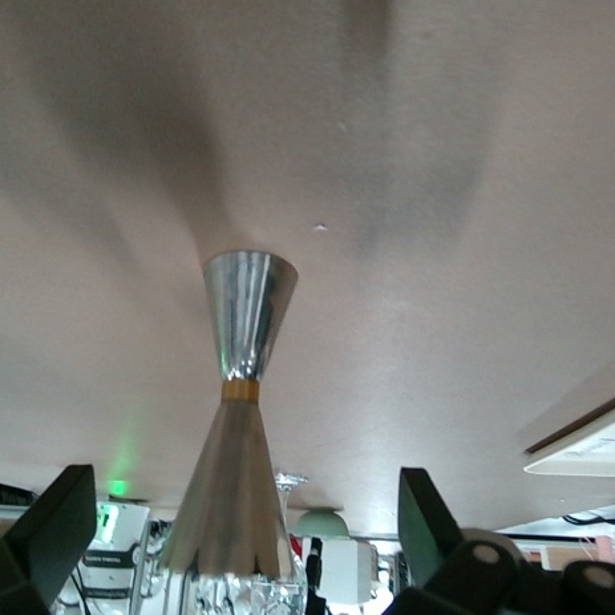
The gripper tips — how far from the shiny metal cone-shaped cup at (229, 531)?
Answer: 1.2 centimeters
